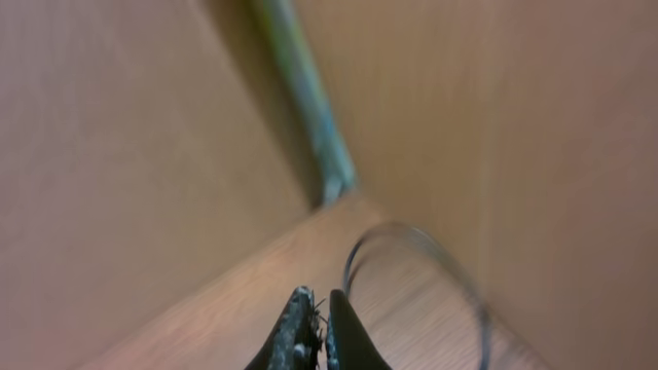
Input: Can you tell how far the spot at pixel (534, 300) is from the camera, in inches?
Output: The camera is 9.2 inches from the spot at pixel (534, 300).
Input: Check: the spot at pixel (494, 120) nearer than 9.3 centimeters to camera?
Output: no
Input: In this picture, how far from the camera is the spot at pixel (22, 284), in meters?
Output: Around 0.319 meters.
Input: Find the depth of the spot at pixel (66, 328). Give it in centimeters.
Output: The spot at pixel (66, 328) sits about 36.7 centimeters away.
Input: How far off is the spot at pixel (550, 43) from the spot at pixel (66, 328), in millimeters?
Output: It's about 492 millimeters.
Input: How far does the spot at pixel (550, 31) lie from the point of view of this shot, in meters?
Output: It's about 0.113 meters away.
